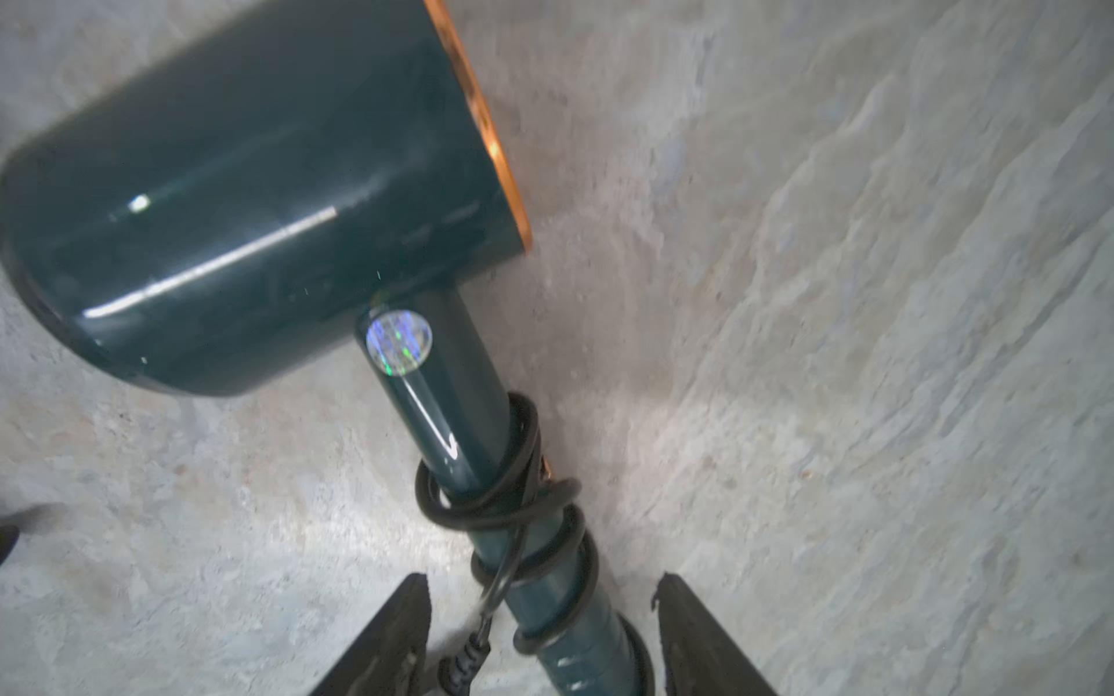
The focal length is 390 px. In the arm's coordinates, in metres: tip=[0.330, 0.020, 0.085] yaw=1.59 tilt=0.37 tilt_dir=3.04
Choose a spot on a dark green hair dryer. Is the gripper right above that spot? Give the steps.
Dark green hair dryer: pixel (276, 199)
Going straight down, the gripper lands at: (538, 531)
Gap right in the picture: about -0.060 m
Gap up in the picture: about 0.086 m
Picture right, in the arm's axes = (cos(yaw), sin(yaw)) = (cos(1.59), sin(1.59)) = (-0.019, 1.000)
Picture up, in the arm's axes = (-sin(yaw), cos(yaw)) = (-1.000, -0.019)
Move = gap right * picture right + gap up * picture up = -0.060 * (-0.019, 1.000) + 0.086 * (-1.000, -0.019) = (-0.085, -0.062) m
Goal = tip + move = (0.330, 0.020) + (-0.085, -0.062) = (0.245, -0.042) m
Length of the move = sqrt((-0.085)^2 + (-0.062)^2) = 0.105 m
Lined up (within 0.02 m)? 0.105 >= 0.02, so no
